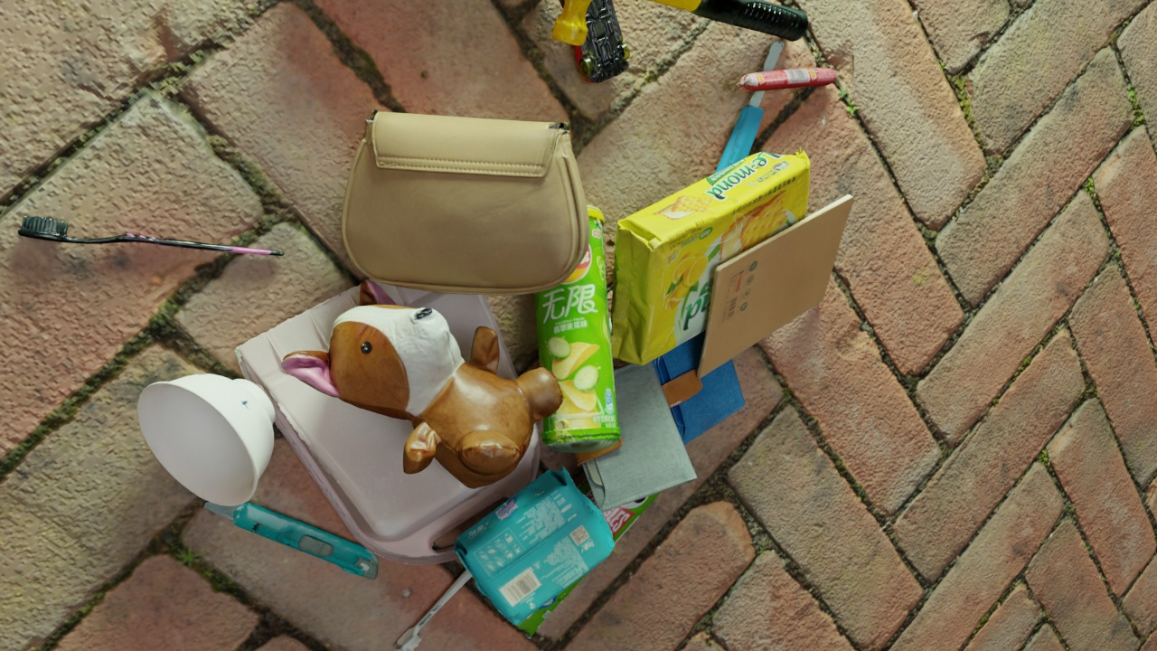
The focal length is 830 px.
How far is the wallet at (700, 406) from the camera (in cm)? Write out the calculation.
Edge pixels: (684, 342), (716, 425)
Actual span ≈ 9.5 cm
Span in pixels = √((716 - 684)² + (425 - 342)²) = 89 px
Depth = focal length · actual span / span in pixels = 830 · 9.5 / 89 = 88.6 cm
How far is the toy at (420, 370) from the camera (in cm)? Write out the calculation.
Edge pixels: (338, 315), (523, 456)
Actual span ≈ 18.8 cm
Span in pixels = √((523 - 338)² + (456 - 315)²) = 233 px
Depth = focal length · actual span / span in pixels = 830 · 18.8 / 233 = 67.0 cm
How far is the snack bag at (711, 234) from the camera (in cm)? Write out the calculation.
Edge pixels: (803, 152), (614, 357)
Actual span ≈ 27.5 cm
Span in pixels = √((803 - 614)² + (357 - 152)²) = 279 px
Depth = focal length · actual span / span in pixels = 830 · 27.5 / 279 = 81.8 cm
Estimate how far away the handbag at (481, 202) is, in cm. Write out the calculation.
Edge pixels: (342, 209), (587, 208)
Actual span ≈ 20.7 cm
Span in pixels = √((587 - 342)² + (209 - 208)²) = 245 px
Depth = focal length · actual span / span in pixels = 830 · 20.7 / 245 = 70.1 cm
